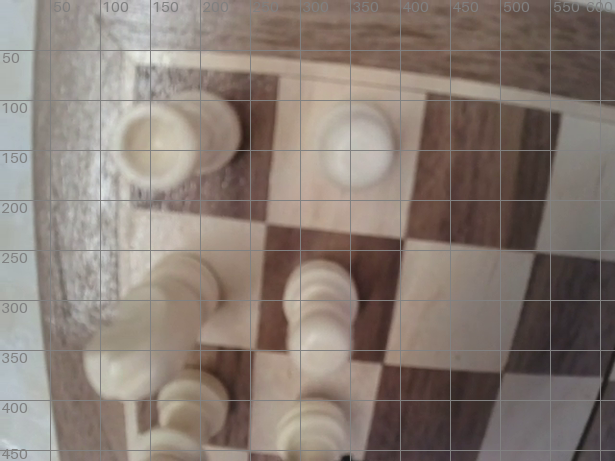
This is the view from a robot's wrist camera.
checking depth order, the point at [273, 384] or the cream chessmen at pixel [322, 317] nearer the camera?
The cream chessmen at pixel [322, 317]
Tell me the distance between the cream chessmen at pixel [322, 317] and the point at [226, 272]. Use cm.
3.1cm
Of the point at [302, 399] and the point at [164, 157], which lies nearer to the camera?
The point at [164, 157]
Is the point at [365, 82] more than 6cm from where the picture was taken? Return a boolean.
True
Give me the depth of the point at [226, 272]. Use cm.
10.7cm
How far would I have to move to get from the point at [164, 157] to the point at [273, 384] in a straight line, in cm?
6.6cm
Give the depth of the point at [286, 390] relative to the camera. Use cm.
11.4cm
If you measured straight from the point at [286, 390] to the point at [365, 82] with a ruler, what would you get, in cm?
7.2cm
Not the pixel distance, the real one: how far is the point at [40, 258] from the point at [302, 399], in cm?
7.1cm
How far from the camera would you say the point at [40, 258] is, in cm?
10.9cm
